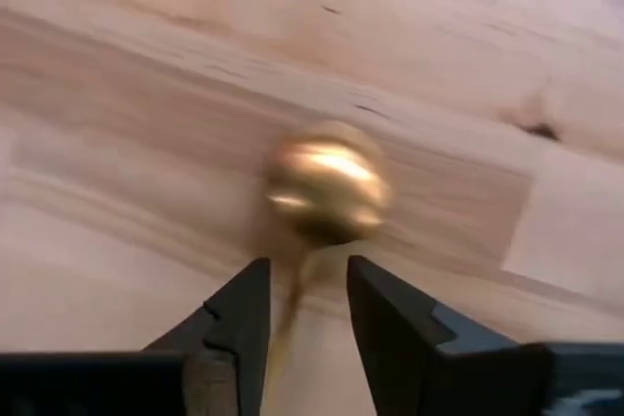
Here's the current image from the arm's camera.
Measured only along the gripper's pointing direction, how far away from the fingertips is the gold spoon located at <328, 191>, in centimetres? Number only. 1.6
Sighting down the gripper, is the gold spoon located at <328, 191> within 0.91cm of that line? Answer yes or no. no
